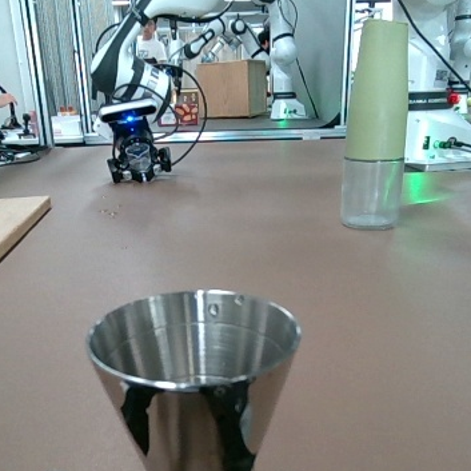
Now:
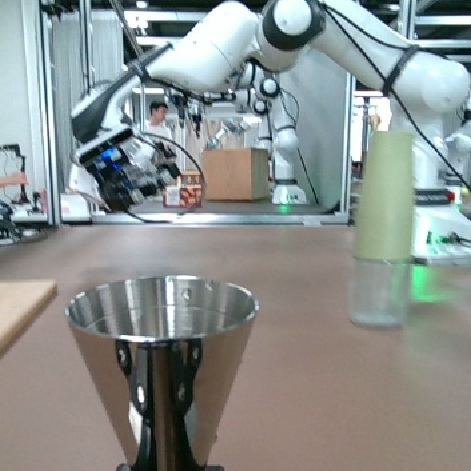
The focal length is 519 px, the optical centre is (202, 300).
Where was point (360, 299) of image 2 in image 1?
[353, 201]
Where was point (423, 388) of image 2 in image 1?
[409, 280]
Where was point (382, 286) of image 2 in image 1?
[374, 186]
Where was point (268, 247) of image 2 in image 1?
[264, 160]
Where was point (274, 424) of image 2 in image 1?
hidden
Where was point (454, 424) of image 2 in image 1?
[435, 309]
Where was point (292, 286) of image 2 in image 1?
[287, 194]
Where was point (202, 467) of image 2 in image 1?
on the gripper
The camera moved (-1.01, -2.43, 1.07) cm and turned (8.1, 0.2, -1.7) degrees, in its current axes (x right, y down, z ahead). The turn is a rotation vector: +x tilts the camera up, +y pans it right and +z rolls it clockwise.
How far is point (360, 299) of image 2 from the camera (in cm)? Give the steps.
In image 1: (353, 201)
Lens distortion: small
Without the rotation = (353, 201) rotated by (-8.1, -0.2, 1.7) degrees = (350, 280)
Shift in y = 280 - 299 = -19 px
Pixels from centre = 280 - 300 = -20 px
Depth = (focal length · move down - pixels from centre · move ahead) / shift = (519 · (-2.43) - (-20) · 1.07) / (-19) = (-1261.17 - (-21.4)) / (-19) = -1239.77 / (-19) = 65.3 cm
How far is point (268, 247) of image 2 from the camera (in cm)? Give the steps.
In image 1: (264, 160)
Lens distortion: small
Without the rotation = (264, 160) rotated by (-8.1, -0.2, 1.7) degrees = (263, 238)
Shift in y = 238 - 247 = -9 px, too small to triangulate
Depth ≈ 131.8 cm
